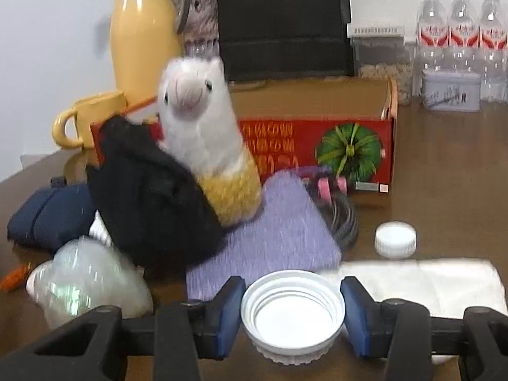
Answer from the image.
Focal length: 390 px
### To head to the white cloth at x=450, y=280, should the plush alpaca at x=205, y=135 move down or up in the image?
down

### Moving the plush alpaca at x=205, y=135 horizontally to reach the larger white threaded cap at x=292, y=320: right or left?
right

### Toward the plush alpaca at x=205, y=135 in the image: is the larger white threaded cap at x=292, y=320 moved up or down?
up

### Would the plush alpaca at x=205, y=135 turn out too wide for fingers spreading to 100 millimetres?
Nope.

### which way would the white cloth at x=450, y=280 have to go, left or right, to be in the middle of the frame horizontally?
left

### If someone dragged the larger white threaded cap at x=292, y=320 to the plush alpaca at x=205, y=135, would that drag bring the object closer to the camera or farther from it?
farther

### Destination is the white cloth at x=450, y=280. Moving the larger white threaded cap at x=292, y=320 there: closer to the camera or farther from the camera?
farther

